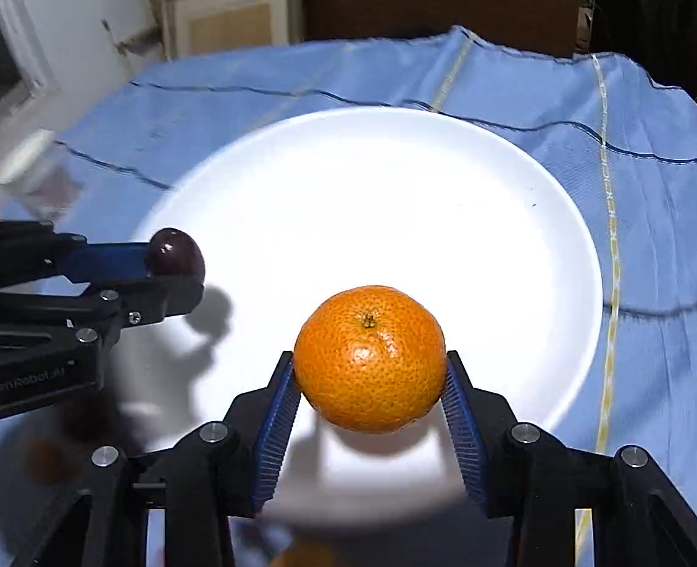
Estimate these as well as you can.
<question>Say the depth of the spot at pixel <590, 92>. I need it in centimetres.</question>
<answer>About 27.4 cm</answer>
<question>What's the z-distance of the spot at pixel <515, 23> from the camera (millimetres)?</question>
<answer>About 818 mm</answer>
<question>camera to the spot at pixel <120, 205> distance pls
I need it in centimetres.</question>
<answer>About 29.9 cm</answer>
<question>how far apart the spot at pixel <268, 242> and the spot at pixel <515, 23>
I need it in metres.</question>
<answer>About 1.054 m</answer>
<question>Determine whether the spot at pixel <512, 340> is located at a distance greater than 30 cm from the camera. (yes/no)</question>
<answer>No</answer>
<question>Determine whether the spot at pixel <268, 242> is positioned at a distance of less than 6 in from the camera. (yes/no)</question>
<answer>No</answer>
